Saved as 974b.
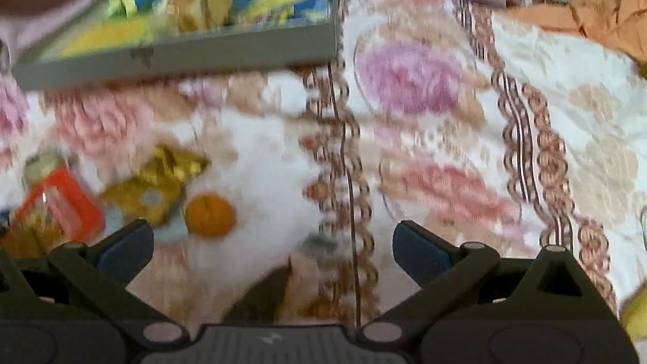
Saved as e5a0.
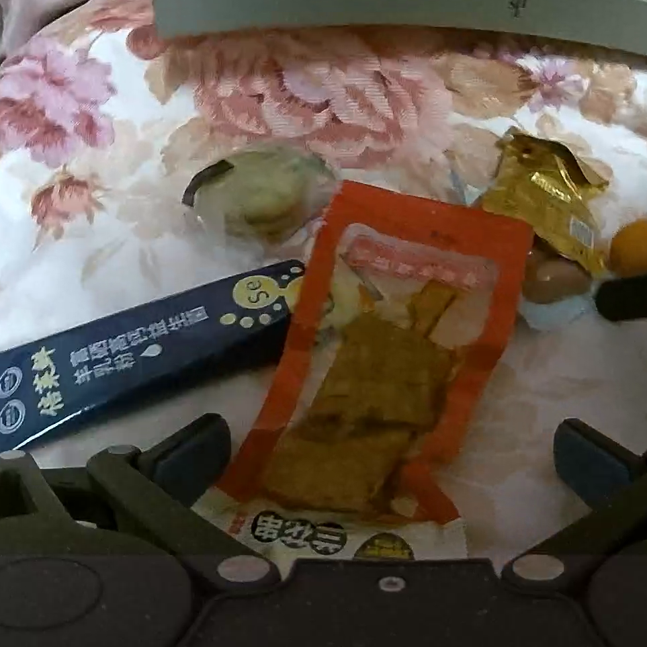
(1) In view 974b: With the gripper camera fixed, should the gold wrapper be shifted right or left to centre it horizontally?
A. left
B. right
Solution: B. right
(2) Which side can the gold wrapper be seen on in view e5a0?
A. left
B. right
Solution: B. right
